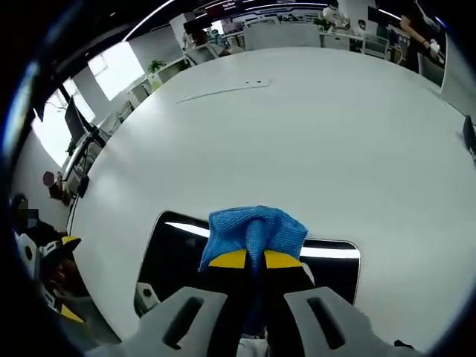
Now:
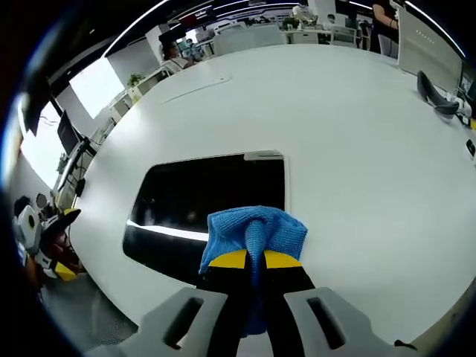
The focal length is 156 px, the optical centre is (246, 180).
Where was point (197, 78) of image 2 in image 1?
[225, 75]
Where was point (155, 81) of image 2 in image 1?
[177, 70]
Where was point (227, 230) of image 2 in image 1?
moved
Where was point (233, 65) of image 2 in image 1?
[269, 64]
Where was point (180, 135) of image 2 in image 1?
[205, 166]
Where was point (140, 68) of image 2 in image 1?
[162, 54]
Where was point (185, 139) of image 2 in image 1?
[213, 176]
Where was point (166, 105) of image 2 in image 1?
[186, 105]
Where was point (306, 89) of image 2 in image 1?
[372, 125]
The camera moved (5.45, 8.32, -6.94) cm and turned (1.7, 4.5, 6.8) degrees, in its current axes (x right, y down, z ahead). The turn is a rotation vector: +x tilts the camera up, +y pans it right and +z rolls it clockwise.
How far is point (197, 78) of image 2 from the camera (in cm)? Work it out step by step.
Match in image 1: (225, 75)
Lens distortion: too large to triangulate
Estimated depth ~ 52.3 cm
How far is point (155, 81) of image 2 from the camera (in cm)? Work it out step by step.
Match in image 1: (177, 70)
Lens distortion: too large to triangulate
Estimated depth ~ 302.5 cm
